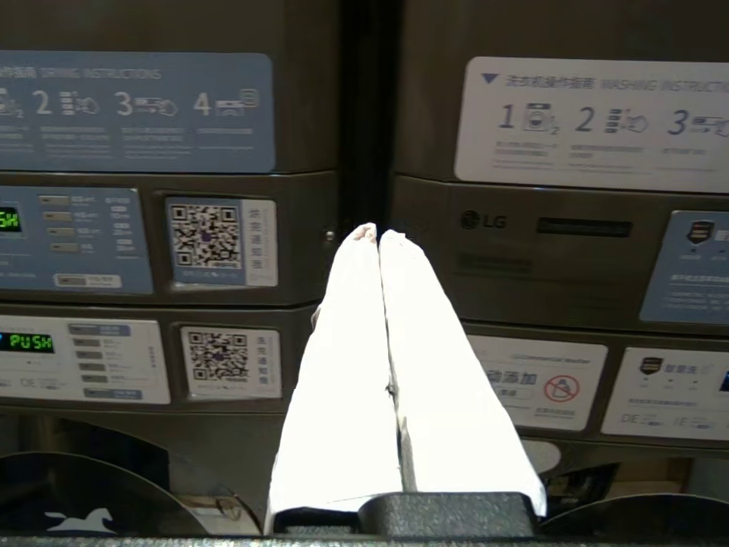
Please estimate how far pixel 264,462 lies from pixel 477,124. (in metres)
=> approximately 0.433 metres
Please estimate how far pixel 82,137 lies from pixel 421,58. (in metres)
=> approximately 0.287 metres
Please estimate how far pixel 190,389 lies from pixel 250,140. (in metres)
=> approximately 0.274 metres
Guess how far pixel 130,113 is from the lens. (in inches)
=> approximately 15.7 inches
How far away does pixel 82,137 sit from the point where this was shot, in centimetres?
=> approximately 40.5 centimetres
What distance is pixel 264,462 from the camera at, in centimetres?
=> approximately 57.4 centimetres
